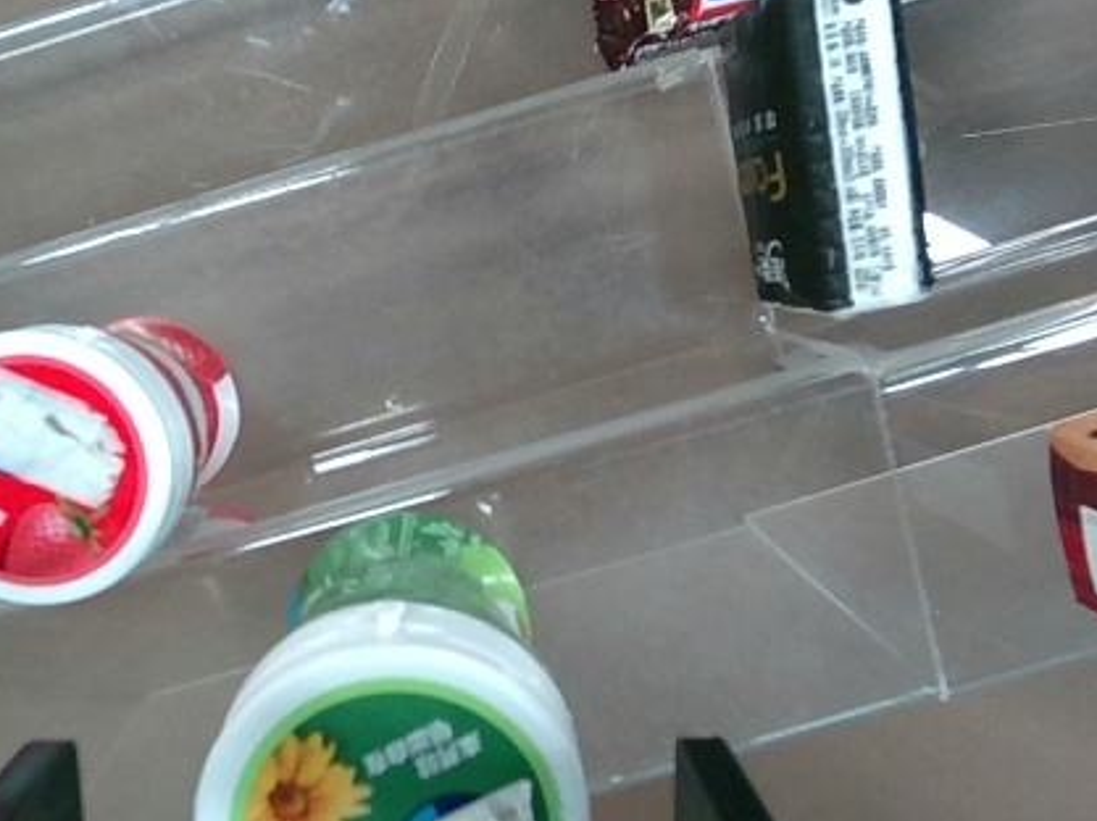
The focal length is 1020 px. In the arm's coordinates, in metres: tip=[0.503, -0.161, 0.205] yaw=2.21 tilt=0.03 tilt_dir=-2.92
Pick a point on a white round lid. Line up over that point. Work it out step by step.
White round lid: at (40, 446)
Going straight down, the gripper lands at: (382, 749)
Gap right in the image ~ -0.066 m
Gap up in the image ~ 0.042 m
Image right, in the arm's axes = (cos(yaw), sin(yaw)) = (cos(2.21), sin(2.21)) = (-0.597, 0.803)
Image up, in the arm's axes = (-sin(yaw), cos(yaw)) = (-0.803, -0.597)
Move = gap right * image right + gap up * image up = -0.066 * (-0.597, 0.803) + 0.042 * (-0.803, -0.597) = (0.006, -0.078) m
Target = tip + move = (0.503, -0.161) + (0.006, -0.078) = (0.509, -0.239) m
Distance to move = sqrt(0.006**2 + (-0.078)**2) = 0.078 m
Already lined up (within 0.02 m)? 0.078 >= 0.02, so no
